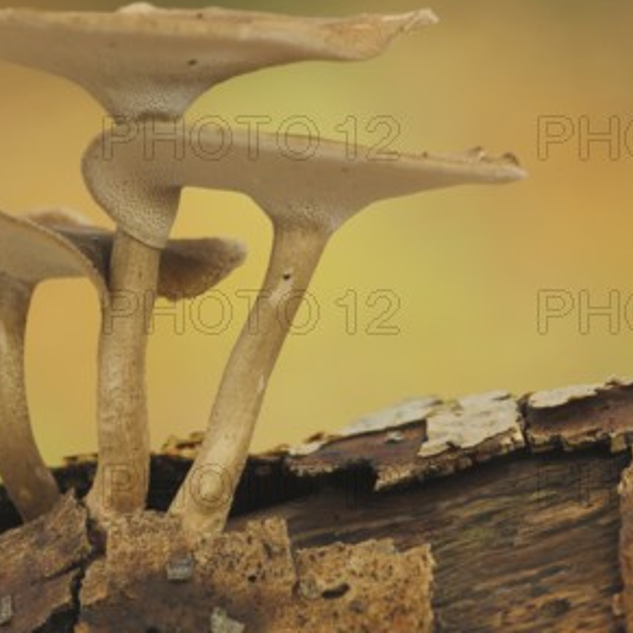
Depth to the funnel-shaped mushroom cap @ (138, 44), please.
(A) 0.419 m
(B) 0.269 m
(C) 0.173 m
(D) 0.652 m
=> (C) 0.173 m
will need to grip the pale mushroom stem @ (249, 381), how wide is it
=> 0.003 m.
